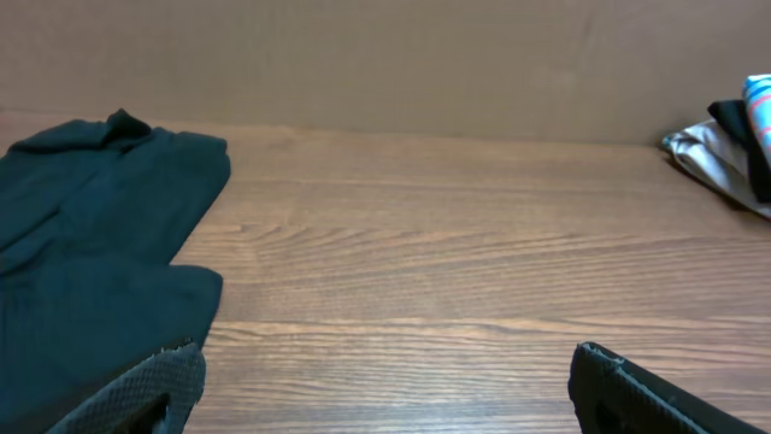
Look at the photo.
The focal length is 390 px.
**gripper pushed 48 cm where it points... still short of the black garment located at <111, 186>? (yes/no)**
no

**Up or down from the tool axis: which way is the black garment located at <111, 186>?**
In the end effector's frame, the vertical direction toward the black garment located at <111, 186> is down.

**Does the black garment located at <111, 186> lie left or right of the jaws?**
To bring the tool in line with the black garment located at <111, 186>, nudge it left.

